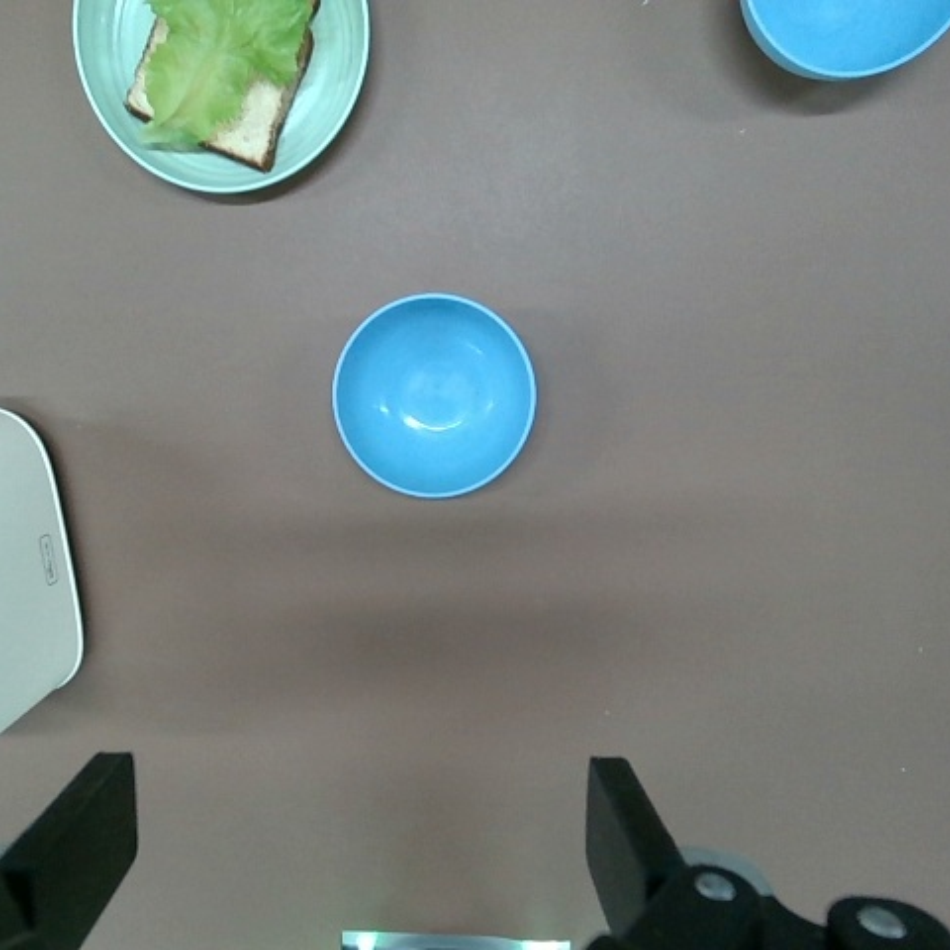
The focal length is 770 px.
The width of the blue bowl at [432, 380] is 13.5 cm.
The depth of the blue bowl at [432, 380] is 54.4 cm.
